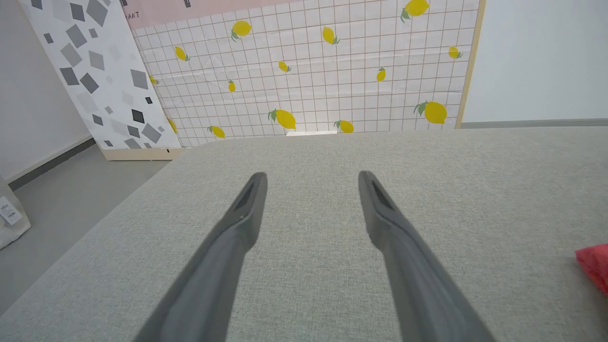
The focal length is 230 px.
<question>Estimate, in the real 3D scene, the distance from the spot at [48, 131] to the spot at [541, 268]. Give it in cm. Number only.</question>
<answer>219.5</answer>
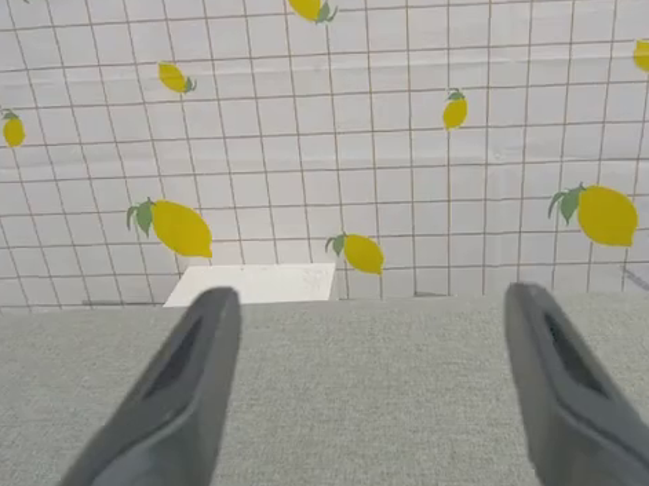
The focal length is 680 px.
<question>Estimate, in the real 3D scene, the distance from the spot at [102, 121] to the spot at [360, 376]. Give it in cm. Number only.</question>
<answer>67.1</answer>
